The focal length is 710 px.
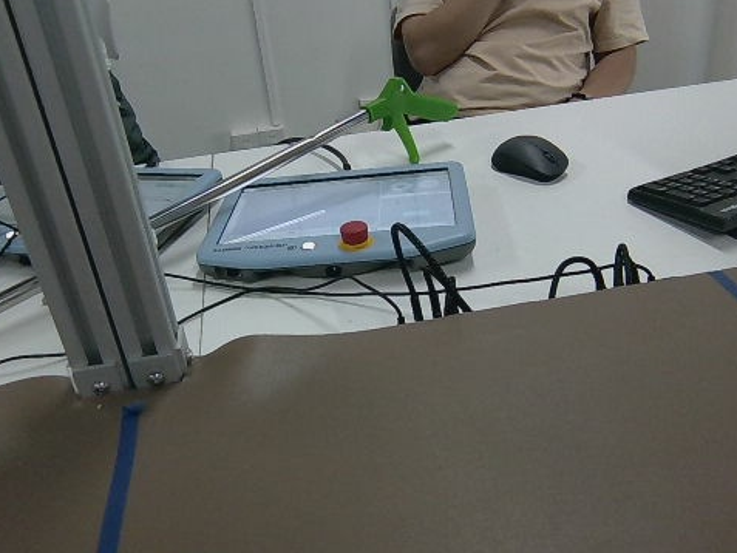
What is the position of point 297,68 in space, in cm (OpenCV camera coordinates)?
(-23.4, -68.7, 236.3)

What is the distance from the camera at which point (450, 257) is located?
753 mm

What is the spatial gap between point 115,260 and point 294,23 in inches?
80.86

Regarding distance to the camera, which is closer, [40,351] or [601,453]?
[601,453]

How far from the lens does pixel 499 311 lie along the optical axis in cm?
49.0

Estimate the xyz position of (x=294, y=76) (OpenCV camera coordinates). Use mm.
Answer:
(-246, -664, 2374)

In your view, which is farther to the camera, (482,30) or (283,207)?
(482,30)

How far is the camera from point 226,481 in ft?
1.239

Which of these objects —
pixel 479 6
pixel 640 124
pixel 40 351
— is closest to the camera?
pixel 40 351

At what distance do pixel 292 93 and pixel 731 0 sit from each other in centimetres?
138.7

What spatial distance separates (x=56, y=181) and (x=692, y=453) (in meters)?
0.361

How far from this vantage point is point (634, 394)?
0.406 metres

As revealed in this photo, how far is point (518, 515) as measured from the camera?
1.119ft

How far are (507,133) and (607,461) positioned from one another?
2.620ft

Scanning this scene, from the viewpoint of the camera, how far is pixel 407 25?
5.046 ft

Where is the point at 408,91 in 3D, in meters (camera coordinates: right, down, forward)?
(0.055, -0.254, 0.980)

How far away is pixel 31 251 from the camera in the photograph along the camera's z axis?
0.396 metres

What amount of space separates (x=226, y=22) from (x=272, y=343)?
2.007 metres

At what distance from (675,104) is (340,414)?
0.956 m

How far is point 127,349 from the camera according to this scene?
1.419 feet

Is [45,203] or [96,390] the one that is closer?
[45,203]

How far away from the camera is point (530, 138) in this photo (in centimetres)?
96.6

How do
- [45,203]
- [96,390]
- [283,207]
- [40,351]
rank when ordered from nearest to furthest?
[45,203] → [96,390] → [40,351] → [283,207]
